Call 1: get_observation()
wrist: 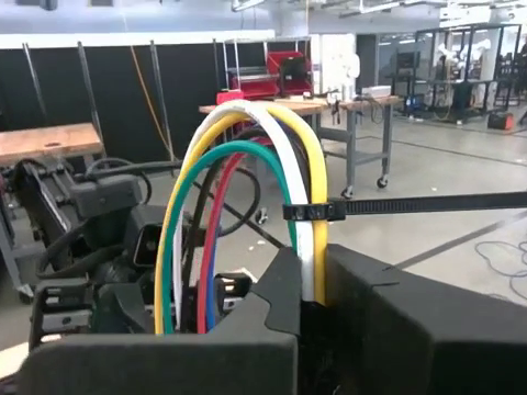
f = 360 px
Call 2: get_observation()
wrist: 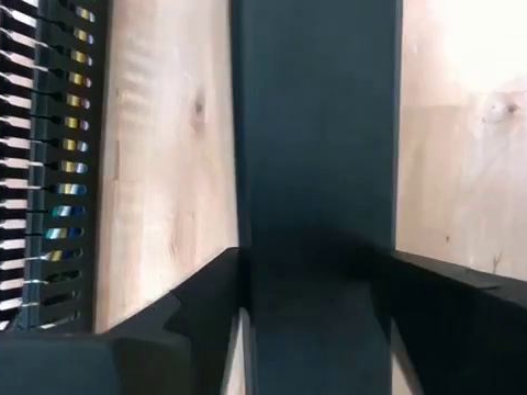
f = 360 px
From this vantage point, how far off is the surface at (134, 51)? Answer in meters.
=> 0.24m
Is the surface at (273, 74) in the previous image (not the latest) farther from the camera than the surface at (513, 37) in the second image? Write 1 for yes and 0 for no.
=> 1
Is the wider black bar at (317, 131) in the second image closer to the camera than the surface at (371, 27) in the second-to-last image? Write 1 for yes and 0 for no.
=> 1
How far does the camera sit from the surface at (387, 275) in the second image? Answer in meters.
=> 0.09m
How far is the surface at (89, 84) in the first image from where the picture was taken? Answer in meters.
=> 4.13m
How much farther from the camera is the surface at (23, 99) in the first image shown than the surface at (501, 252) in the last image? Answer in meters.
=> 3.68m
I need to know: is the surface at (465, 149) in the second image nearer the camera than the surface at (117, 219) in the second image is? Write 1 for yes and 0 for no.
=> 1
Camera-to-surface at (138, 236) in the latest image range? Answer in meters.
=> 0.23m
